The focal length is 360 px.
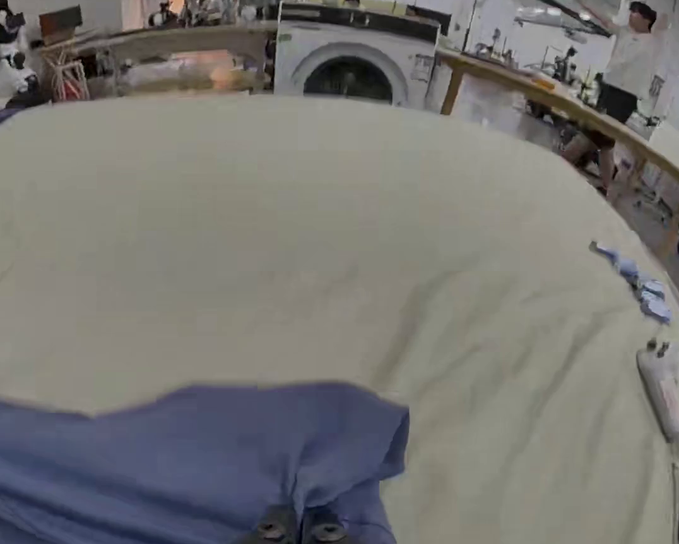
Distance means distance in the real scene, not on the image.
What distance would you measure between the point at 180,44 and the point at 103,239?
1.405 metres

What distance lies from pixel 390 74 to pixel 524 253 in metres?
1.132

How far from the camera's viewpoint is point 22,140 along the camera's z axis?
0.592 meters

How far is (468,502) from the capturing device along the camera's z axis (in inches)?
7.57

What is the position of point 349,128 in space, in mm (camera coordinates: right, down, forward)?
(25, -288, 694)

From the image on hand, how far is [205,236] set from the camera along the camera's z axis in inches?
14.27

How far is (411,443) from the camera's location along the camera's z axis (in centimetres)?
22.1

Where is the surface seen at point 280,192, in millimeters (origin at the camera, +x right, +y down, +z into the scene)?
(-73, -103, 451)

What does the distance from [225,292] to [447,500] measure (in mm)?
242

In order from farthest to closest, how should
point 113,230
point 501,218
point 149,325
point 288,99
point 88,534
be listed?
point 288,99
point 501,218
point 113,230
point 149,325
point 88,534

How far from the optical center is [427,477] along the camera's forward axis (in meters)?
0.203

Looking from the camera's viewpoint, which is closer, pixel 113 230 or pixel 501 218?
pixel 113 230

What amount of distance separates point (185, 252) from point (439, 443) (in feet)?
0.946

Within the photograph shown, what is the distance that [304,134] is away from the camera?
2.086ft

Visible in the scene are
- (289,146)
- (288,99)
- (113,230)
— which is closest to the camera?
(113,230)

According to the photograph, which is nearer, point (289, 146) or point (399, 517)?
point (399, 517)

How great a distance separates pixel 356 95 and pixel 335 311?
1.316 m

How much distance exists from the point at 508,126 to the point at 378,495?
5.194 meters

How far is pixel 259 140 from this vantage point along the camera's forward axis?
1.923ft

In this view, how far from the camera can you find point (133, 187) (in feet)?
1.416

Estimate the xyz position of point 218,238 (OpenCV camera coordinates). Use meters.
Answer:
(-0.125, -0.038, 0.362)

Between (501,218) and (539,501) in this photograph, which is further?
(501,218)

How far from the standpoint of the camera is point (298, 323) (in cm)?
29.0
